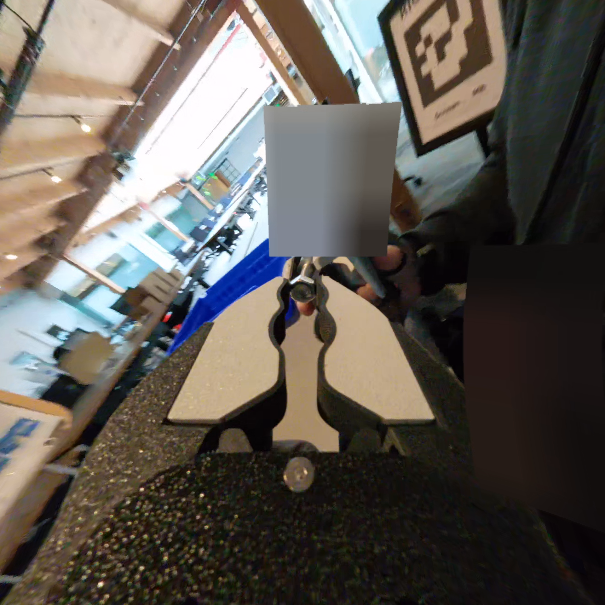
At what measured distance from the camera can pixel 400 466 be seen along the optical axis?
0.05 metres

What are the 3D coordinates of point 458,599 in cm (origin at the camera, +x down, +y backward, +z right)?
(4.3, -3.7, 2.3)

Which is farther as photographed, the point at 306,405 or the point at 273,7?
the point at 273,7

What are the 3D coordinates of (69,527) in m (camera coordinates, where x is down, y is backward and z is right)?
(0.041, -0.046, -0.042)

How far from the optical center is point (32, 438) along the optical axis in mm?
471

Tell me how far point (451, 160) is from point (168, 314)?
3.14 metres

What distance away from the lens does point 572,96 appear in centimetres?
14.2

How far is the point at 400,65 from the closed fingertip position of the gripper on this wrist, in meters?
0.73

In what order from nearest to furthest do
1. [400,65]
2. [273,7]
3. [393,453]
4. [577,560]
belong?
[393,453] < [577,560] < [400,65] < [273,7]

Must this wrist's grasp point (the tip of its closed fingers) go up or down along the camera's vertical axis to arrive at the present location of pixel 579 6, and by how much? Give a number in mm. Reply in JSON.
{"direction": "up", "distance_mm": 149}

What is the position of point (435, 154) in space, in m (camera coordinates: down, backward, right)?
(-1.344, -2.310, 1.212)

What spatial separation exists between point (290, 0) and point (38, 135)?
511.6 centimetres

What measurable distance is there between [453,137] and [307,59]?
3.853 feet

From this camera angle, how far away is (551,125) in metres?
0.16

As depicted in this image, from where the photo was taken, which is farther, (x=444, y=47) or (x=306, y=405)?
(x=444, y=47)

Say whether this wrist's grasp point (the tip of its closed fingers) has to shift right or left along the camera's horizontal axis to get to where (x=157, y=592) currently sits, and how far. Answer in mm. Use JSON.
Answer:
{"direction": "left", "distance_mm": 21}

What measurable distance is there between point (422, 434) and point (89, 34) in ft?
18.27

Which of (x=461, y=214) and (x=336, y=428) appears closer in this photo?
(x=336, y=428)

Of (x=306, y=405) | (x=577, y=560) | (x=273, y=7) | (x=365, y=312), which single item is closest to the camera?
(x=365, y=312)

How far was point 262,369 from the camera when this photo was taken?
0.08m

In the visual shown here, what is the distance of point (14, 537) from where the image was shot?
3.545 ft

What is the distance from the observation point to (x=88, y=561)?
0.04 m

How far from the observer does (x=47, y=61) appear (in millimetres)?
3178

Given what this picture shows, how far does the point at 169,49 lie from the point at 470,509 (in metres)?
6.22

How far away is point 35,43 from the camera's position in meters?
2.37

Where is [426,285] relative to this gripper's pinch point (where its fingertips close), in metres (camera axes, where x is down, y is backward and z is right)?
(-0.008, -0.132, 0.135)
